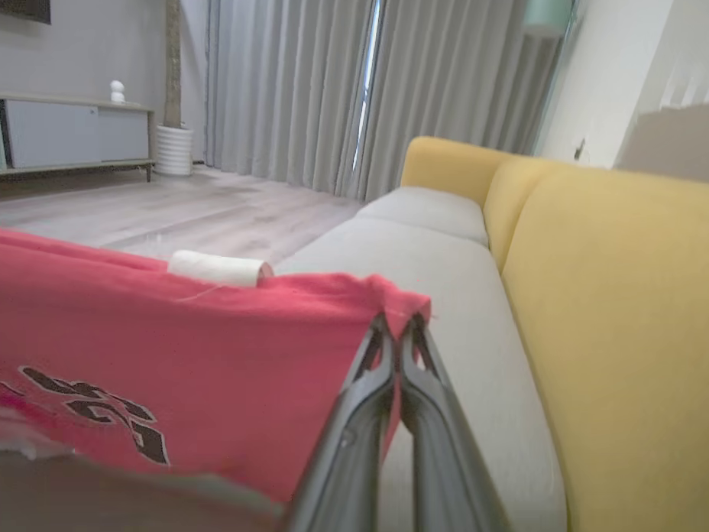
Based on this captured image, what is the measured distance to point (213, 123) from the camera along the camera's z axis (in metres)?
3.72

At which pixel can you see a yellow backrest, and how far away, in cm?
[706, 332], 29.2 cm

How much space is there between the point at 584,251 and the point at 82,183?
2.87 m

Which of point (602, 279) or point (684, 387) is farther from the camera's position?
point (602, 279)

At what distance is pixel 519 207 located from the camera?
51.44 inches

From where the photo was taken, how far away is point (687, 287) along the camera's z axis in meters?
0.33

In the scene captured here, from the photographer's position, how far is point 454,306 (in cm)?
71.1

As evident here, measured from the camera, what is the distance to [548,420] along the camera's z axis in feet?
1.73

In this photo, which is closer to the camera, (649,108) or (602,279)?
(602,279)

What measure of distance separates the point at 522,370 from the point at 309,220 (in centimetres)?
211.5

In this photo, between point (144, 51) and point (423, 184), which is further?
point (144, 51)

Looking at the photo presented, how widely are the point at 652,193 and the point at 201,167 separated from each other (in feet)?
12.32

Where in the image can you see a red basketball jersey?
[134, 332]

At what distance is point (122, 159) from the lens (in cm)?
256.4

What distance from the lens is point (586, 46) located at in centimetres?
211.7

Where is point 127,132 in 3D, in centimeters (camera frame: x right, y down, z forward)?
(-141.7, -83.1, 254.2)

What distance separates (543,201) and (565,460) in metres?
0.74

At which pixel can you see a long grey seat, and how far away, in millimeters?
[438, 264], 935 millimeters

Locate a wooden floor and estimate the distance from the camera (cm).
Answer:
[156, 212], 219.3 cm

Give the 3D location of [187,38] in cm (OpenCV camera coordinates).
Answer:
(-134.2, -183.7, 327.7)

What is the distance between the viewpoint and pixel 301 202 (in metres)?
3.04

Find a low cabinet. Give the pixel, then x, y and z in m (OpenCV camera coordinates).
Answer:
(19, 137), at (-1.593, -0.612, 1.935)
